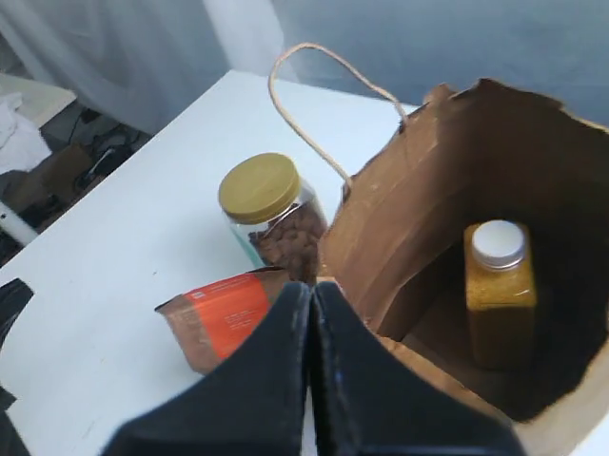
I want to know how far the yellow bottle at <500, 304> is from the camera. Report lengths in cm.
36.6 centimetres

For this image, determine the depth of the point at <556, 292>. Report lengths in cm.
43.8 centimetres

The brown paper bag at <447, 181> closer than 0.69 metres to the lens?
Yes

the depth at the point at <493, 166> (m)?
0.383 metres

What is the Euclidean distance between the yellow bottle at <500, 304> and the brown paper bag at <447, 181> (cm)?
10.6 centimetres

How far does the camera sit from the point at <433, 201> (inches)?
16.0 inches

